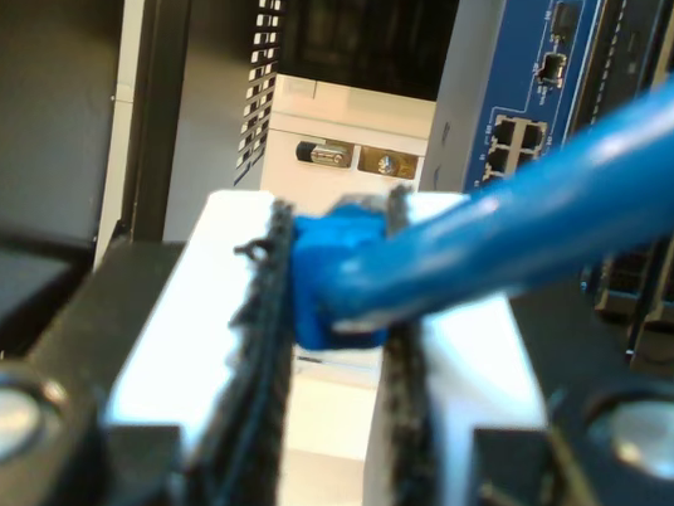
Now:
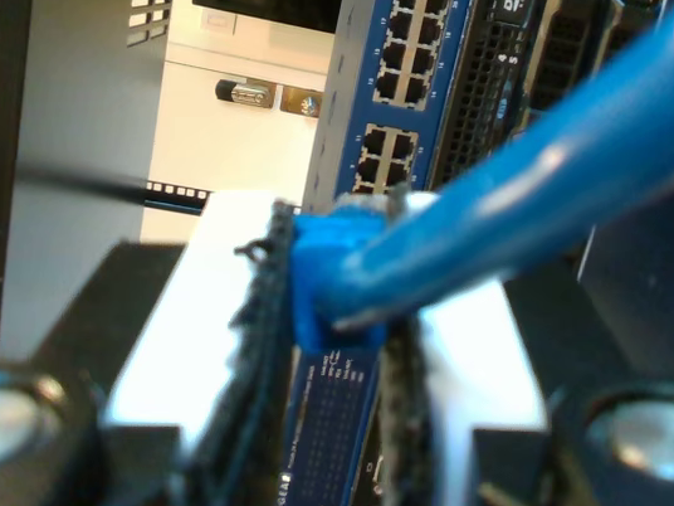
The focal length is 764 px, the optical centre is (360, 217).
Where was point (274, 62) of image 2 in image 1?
[352, 123]
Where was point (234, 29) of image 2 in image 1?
[314, 94]
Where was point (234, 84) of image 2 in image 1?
[314, 146]
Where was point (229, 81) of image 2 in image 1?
[309, 142]
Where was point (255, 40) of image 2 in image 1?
[334, 103]
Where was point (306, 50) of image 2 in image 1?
[382, 112]
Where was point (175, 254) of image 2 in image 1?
on the gripper
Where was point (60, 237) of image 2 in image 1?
hidden
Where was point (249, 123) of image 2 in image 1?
[328, 183]
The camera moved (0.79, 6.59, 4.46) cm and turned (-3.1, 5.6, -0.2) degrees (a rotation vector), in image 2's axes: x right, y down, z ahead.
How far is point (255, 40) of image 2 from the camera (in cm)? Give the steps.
Match in image 1: (334, 103)
Lens distortion: small
With the camera's turn undone = (334, 103) rotated by (3.1, -5.6, 0.2) degrees = (259, 59)
Disparity in y = 59 − 40 = 19 px
Pixels from centre = 59 − 217 = -158 px
Depth = (focal length × move down − pixels from centre × move ahead) ÷ disparity = (764 × 6.59 − (-158) × 4.46) ÷ 19 = (5034.76 − (-704.68)) ÷ 19 = 5739.44 ÷ 19 = 302.1 cm
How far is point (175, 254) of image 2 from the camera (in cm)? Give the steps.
Match in image 1: it moves with the camera, so can't triangulate
Estimated depth ≈ 8.9 cm
